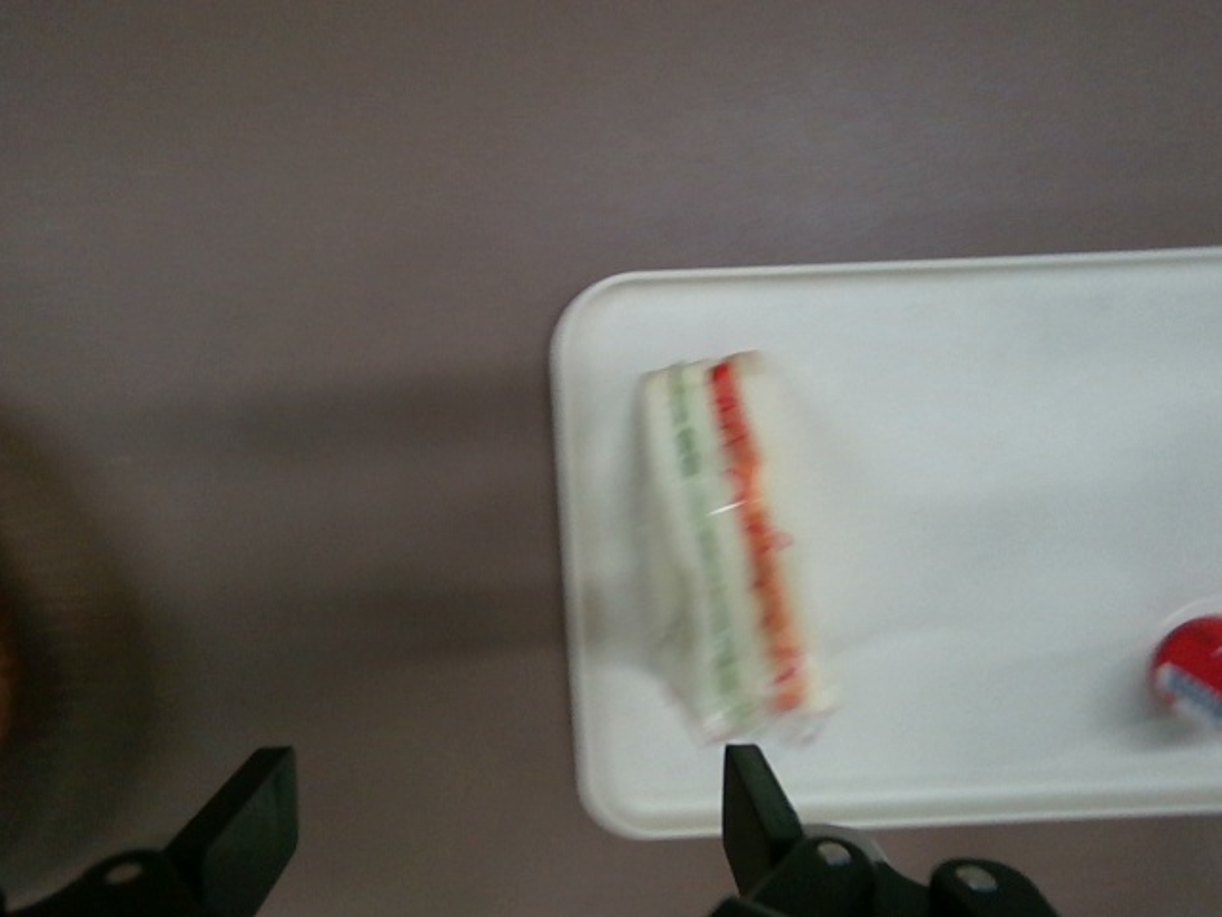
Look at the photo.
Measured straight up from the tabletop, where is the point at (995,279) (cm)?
0.0 cm.
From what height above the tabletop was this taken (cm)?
31.8 cm.
